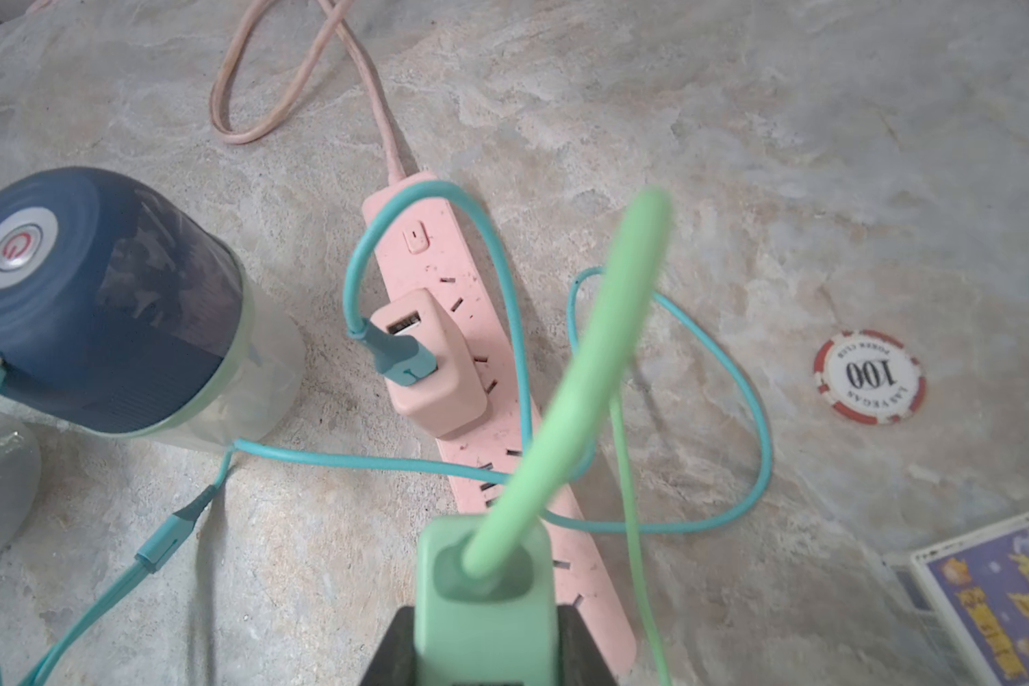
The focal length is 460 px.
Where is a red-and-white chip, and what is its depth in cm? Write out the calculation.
Pixel: (869, 378)
Opposite edges: (835, 409), (904, 346)
Apparent span = √((904 - 835)² + (409 - 346)²) = 93 px
Actual span ≈ 4.3 cm
Distance from the camera = focal length · actual span / apparent span = 460 · 4.3 / 93 = 21.3 cm
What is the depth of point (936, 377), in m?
0.201
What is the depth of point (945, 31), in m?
0.263
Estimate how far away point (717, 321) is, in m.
0.227
